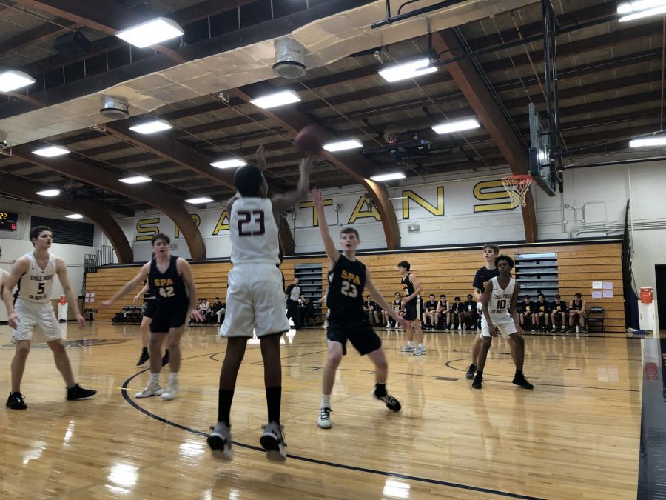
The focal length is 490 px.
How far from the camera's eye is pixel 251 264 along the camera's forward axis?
2.97 m

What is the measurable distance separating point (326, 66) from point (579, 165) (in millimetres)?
9636

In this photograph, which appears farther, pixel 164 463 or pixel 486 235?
pixel 486 235

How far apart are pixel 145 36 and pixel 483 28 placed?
6.56 m

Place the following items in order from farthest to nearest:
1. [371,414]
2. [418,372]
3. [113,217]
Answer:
1. [113,217]
2. [418,372]
3. [371,414]

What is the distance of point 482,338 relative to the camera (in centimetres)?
620

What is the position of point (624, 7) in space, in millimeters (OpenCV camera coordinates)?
(5008, -4164, 8461)

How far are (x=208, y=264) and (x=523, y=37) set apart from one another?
1623 centimetres

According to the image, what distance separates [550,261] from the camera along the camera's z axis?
53.0 feet

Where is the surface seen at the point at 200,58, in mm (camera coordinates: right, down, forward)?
(-2394, -3455, 8891)

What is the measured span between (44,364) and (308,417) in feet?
19.2

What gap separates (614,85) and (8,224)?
2447 cm

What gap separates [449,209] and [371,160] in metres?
3.46

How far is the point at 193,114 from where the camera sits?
13.9 meters

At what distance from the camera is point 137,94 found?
33.2 feet

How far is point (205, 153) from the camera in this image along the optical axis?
1727 centimetres

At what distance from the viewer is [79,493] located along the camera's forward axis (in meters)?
2.65

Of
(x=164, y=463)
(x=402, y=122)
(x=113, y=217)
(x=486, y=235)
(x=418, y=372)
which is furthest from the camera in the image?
(x=113, y=217)

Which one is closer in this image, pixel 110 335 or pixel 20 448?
pixel 20 448

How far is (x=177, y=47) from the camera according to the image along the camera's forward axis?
9.36 m

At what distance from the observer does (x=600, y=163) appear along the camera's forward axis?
16.0 meters

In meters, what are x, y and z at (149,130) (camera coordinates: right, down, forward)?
(-5.19, -3.38, 13.98)
